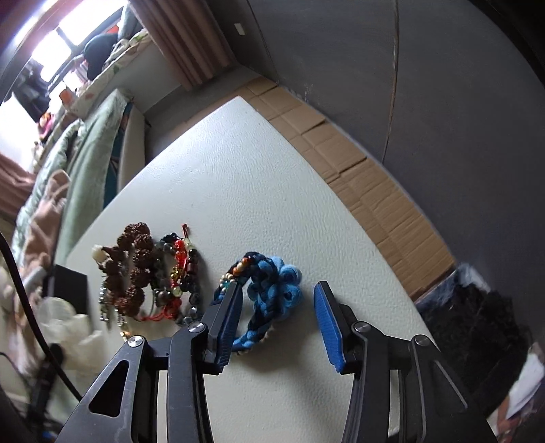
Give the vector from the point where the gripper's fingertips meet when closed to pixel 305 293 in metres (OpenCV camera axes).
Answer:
(0.017, 0.000, -0.004)

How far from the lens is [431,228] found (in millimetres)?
495

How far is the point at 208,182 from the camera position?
0.184m

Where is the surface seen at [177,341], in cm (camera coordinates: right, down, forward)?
(-3.8, 4.1, 6.8)

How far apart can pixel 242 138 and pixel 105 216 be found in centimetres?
23.8

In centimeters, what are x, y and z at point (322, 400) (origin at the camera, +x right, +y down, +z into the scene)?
(2.9, 10.1, 9.6)

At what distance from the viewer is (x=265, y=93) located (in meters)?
0.941

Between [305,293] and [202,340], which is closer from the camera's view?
[202,340]

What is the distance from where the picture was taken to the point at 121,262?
0.620 feet

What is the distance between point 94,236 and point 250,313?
28.4cm

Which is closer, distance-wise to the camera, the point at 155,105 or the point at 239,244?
the point at 239,244

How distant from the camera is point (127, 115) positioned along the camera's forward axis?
86.9 centimetres

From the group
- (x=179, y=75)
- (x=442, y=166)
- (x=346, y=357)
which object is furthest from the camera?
(x=179, y=75)

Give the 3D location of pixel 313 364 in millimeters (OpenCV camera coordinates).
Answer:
(23, 78, 107)

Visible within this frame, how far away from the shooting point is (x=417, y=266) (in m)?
0.476

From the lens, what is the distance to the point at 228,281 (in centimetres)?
12.3

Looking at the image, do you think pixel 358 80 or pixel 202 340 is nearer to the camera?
pixel 202 340

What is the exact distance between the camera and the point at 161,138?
1093mm

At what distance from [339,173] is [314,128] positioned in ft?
0.812

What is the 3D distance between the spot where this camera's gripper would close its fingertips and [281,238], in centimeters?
3.6

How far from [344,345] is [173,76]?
1.785 meters

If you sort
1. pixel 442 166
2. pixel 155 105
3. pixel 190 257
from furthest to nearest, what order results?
pixel 155 105 → pixel 442 166 → pixel 190 257

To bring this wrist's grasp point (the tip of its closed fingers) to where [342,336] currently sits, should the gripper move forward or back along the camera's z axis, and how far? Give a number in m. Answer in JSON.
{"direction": "back", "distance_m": 0.058}

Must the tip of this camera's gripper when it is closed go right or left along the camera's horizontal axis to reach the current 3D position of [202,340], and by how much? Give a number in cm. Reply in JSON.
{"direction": "left", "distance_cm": 3.1}

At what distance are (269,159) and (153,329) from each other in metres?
0.182

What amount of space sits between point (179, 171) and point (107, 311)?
0.615ft

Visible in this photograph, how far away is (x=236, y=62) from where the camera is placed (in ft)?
3.877
